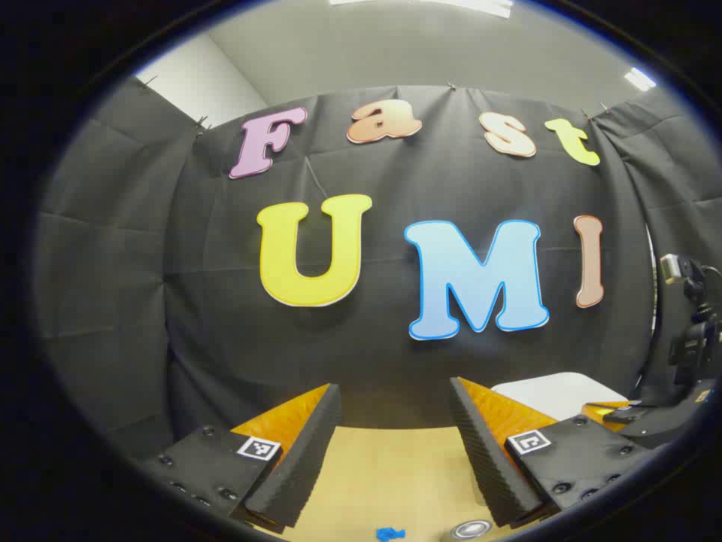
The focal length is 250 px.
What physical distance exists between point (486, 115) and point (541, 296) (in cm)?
78.7

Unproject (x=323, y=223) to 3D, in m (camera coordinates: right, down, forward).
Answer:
(-0.112, -0.154, 0.680)

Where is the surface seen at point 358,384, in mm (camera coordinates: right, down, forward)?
(-16, 371, 628)

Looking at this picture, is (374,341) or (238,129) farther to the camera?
(238,129)

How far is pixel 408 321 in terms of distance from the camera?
0.623 m

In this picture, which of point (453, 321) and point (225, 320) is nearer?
point (453, 321)

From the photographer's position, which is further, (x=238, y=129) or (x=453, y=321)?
(x=238, y=129)

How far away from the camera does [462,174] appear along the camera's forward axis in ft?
2.116

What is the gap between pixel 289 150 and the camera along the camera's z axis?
2.349 ft

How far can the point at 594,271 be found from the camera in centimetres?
49.1

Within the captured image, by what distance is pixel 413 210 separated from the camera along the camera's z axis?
65.1cm

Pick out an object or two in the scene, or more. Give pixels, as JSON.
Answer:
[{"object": "round disc", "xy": [471, 530]}, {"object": "lid", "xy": [555, 391]}, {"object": "blue scrap", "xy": [389, 534]}]

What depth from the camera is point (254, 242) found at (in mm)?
698

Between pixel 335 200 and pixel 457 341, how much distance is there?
57.2 centimetres

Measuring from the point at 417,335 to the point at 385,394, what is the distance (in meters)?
0.232

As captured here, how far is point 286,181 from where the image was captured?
2.315ft

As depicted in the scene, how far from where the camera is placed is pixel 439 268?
0.599 metres

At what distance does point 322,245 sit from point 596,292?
2.904 feet
